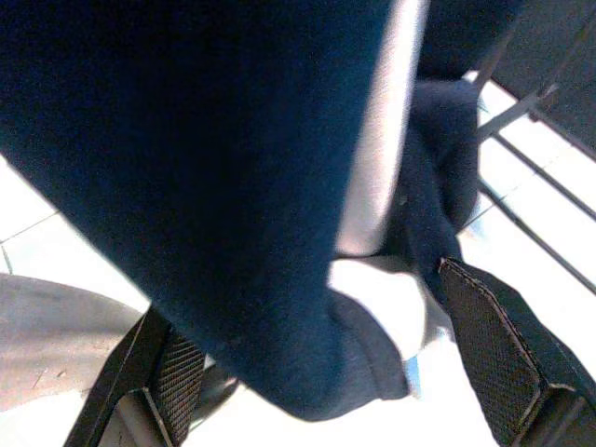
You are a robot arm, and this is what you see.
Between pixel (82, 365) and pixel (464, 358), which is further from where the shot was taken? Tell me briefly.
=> Looks like pixel (82, 365).
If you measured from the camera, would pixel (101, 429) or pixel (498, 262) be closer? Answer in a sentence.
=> I'd say pixel (101, 429).
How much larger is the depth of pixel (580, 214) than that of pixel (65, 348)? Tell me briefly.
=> Just about 0.456 m.
